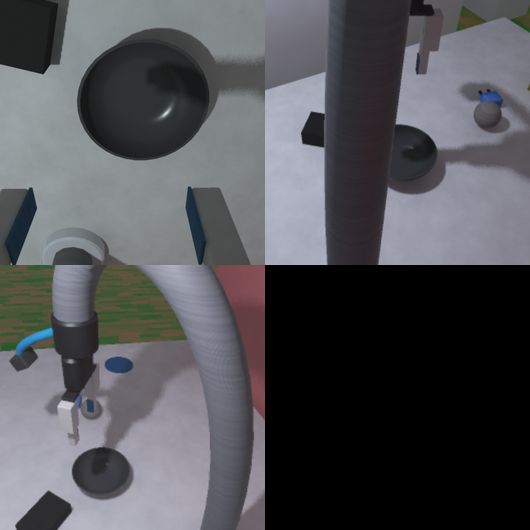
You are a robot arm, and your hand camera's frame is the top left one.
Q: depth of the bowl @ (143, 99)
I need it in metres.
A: approximately 0.317 m
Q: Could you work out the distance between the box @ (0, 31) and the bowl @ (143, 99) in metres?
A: approximately 0.152 m
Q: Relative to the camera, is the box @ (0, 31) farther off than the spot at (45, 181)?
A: no
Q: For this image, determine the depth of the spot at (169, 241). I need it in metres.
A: approximately 0.438 m
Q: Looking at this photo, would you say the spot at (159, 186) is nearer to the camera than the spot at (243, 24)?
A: no
